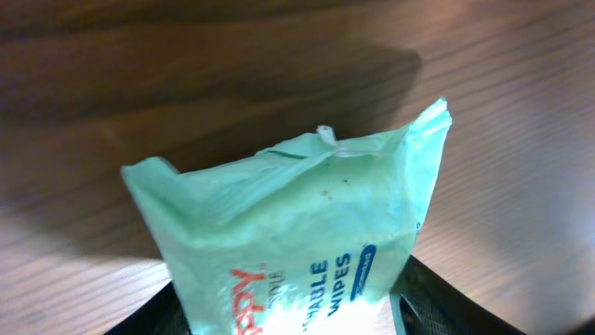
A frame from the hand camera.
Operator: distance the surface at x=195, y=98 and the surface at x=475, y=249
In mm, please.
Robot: 168mm.
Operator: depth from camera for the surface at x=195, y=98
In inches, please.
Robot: 3.0in.
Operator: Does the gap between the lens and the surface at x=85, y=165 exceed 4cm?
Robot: Yes.
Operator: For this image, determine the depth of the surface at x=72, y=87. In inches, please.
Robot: 2.6in.
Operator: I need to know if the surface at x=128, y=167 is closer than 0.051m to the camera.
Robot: No.
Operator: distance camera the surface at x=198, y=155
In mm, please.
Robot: 83mm.
